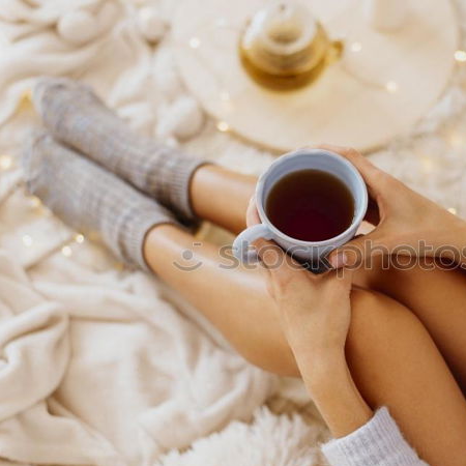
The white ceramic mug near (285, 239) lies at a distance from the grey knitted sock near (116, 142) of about 43.6 centimeters.
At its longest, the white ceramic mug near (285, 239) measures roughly 11.9 centimeters.
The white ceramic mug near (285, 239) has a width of 8.5 centimeters.
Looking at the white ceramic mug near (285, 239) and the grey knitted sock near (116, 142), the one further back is the grey knitted sock.
